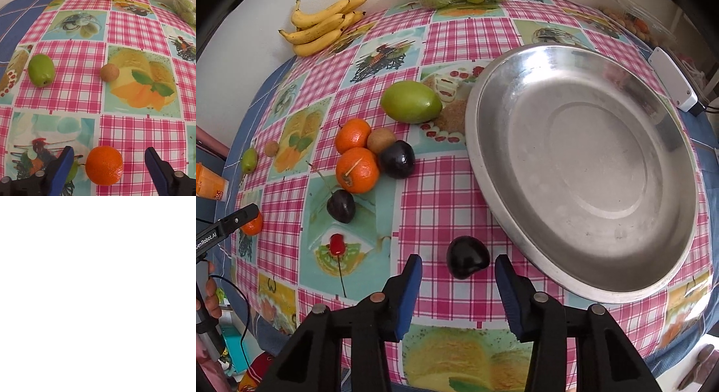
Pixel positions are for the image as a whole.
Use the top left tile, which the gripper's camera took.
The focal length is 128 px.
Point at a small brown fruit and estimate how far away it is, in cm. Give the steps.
Position in the image: (109, 72)
Edges: (100, 77), (118, 67)
Size in pixels = √((118 − 100)² + (77 − 67)²) = 21 px
Real size ≈ 2.6 cm
Depth = focal length × real size ÷ size in pixels = 128 × 2.6 ÷ 21 = 15.8 cm
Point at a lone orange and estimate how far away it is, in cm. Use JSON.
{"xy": [104, 165], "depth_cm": 10.7}
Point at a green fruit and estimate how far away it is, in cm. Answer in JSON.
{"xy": [41, 70], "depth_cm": 13.6}
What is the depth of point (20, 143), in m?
0.133
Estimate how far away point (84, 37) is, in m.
0.195
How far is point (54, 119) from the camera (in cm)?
14.9
